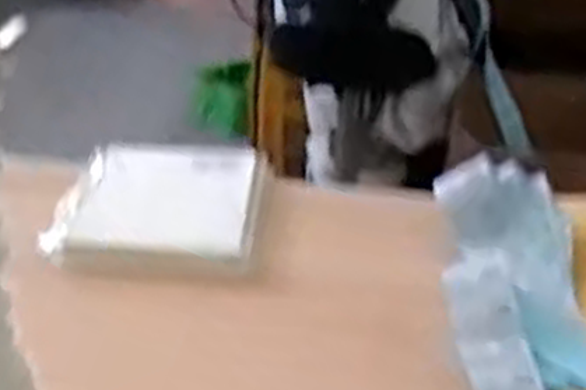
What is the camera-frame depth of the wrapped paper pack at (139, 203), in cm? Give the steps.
Opposite edges: (55, 205), (260, 217)
Real span across the line of sight: about 24.0 cm
Apparent span = sqrt((260 - 55)^2 + (217 - 205)^2) = 205 px
Focal length: about 1090 px
Depth = focal length * real span / apparent span = 1090 * 24.0 / 205 = 127.6 cm
